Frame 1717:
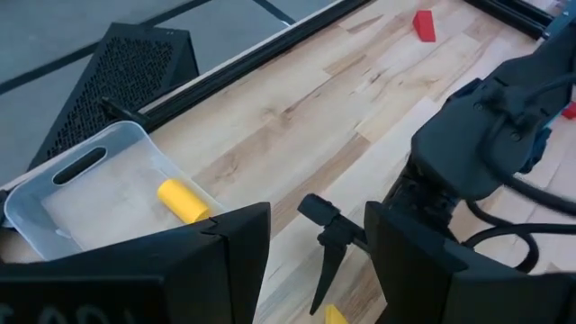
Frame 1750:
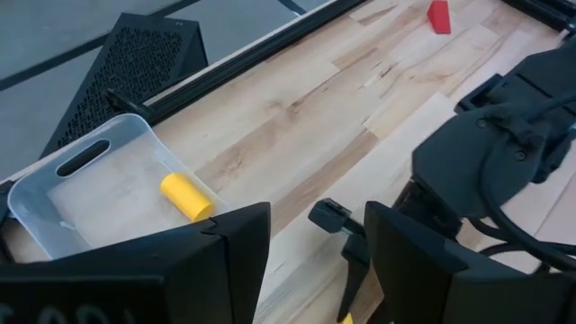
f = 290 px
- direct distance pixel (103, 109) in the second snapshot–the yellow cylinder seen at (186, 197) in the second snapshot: 56.9 cm
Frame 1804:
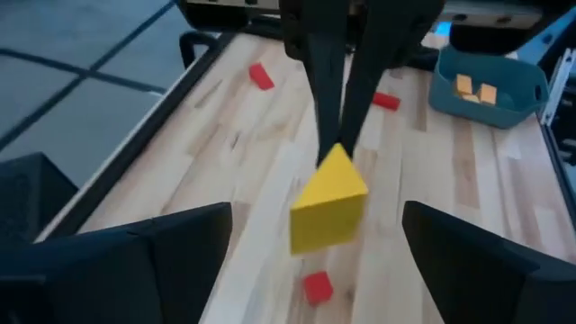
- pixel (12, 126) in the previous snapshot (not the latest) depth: 136.3 cm
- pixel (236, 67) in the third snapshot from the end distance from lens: 47.3 cm
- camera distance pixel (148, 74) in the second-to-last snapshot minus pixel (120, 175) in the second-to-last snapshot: 43.3 cm
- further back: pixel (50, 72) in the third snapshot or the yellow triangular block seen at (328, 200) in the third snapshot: pixel (50, 72) in the third snapshot
